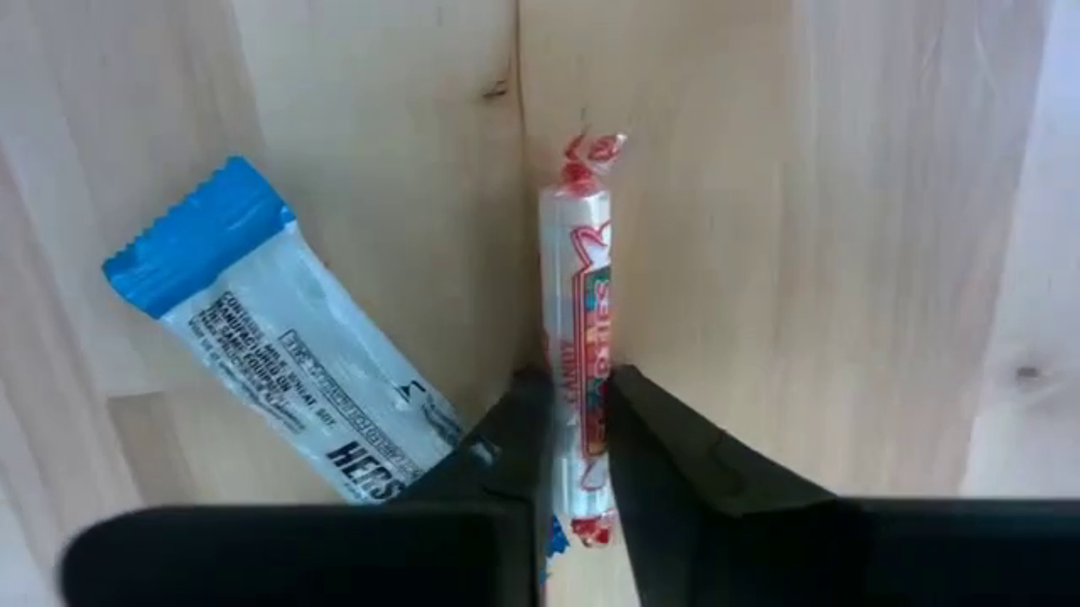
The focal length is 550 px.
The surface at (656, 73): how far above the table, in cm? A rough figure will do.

approximately 0 cm

